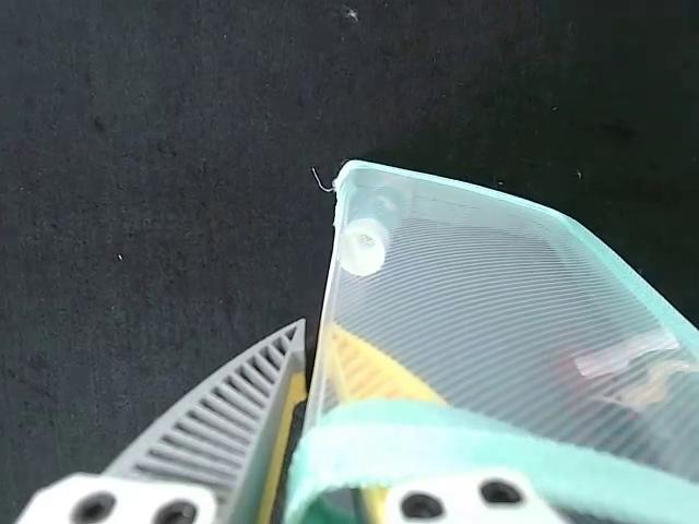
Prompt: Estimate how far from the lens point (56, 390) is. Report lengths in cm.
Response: Its depth is about 26.7 cm.

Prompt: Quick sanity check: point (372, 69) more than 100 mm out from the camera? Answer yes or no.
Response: Yes

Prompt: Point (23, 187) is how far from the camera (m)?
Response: Looks like 0.252 m.

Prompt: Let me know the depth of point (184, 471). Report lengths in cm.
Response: I'd say 9.0 cm.

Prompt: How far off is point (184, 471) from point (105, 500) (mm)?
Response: ~16 mm

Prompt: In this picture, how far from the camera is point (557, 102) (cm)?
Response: About 24.4 cm.

